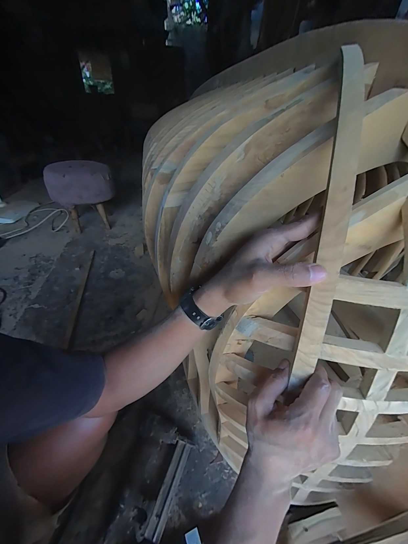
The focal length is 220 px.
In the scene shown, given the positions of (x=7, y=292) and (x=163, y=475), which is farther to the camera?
(x=7, y=292)

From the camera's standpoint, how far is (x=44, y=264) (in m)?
1.30

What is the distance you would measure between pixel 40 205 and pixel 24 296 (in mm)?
1050

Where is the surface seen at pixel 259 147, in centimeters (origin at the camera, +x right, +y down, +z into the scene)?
(8.2, -18.5, 32.4)

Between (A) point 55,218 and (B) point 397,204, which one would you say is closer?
(B) point 397,204

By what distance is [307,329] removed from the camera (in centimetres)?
23.1

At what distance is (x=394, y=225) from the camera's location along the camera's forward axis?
254 millimetres

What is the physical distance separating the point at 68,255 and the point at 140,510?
4.287ft

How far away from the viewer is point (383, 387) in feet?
0.85

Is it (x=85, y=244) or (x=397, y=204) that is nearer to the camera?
(x=397, y=204)

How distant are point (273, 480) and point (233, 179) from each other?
0.38 metres

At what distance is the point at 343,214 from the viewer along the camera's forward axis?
8.24 inches

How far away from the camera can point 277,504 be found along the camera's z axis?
0.746 ft

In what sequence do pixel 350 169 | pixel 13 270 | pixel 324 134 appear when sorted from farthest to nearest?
pixel 13 270 > pixel 324 134 > pixel 350 169

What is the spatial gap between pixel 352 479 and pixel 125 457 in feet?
1.81

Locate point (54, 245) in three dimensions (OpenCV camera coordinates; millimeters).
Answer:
(-994, -178, 1458)

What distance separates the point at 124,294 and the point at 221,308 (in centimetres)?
97.2

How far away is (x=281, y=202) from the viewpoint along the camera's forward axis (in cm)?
30.1

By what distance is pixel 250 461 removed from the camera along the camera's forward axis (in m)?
0.24

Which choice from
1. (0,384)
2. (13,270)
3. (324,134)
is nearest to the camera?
(0,384)

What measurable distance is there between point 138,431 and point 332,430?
24.40 inches

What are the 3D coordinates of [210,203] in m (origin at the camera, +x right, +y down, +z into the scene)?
(0.011, -0.112, 0.358)

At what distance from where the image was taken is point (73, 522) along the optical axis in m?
0.52
